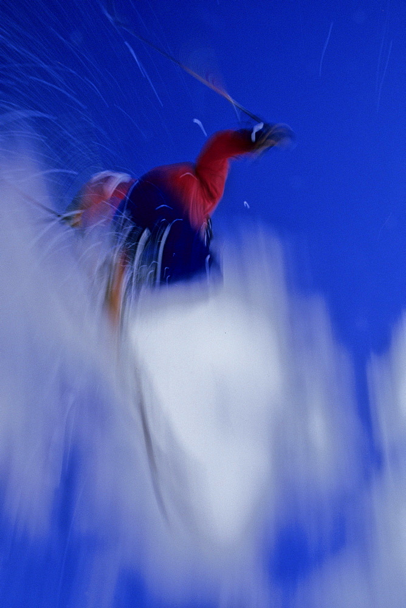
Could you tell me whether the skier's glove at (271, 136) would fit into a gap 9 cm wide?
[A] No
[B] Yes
[A] No
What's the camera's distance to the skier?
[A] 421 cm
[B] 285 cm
[A] 421 cm
